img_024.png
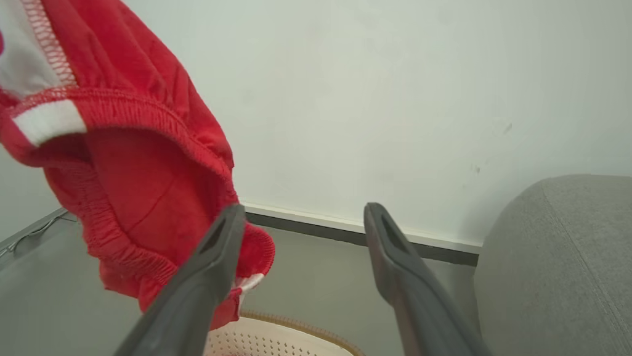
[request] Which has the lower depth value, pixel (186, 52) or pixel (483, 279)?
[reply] pixel (483, 279)
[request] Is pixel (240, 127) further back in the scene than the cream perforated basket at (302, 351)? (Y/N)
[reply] Y
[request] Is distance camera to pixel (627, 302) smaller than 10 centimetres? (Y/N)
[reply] N
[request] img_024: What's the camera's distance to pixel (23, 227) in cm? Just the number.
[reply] 69.5
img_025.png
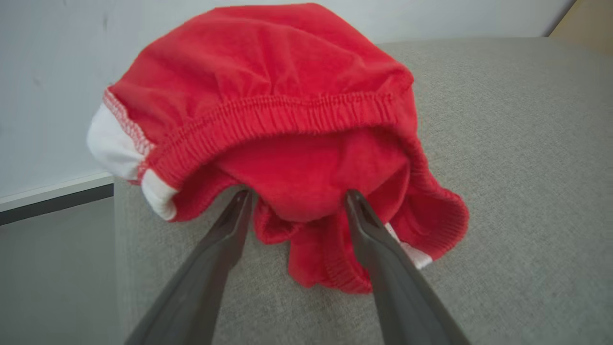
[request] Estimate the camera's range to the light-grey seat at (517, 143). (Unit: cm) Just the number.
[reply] 16.6
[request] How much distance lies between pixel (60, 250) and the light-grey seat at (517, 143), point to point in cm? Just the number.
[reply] 68.2
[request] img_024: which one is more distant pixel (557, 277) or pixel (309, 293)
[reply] pixel (309, 293)
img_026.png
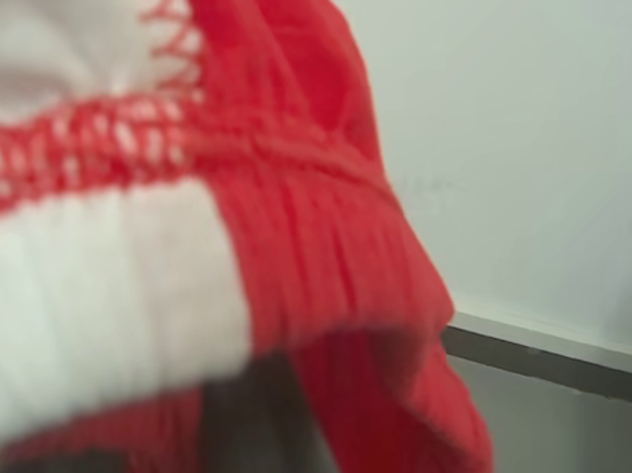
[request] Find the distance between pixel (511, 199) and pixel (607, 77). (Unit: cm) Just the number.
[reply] 13.5
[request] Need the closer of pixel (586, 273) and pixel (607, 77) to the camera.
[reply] pixel (607, 77)
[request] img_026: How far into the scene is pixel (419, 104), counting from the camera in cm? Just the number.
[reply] 61.5
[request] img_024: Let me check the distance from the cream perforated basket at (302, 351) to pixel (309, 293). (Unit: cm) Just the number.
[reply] 21.5
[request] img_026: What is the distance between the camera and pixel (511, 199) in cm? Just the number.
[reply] 64.4
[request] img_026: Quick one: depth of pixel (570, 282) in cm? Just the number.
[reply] 67.4
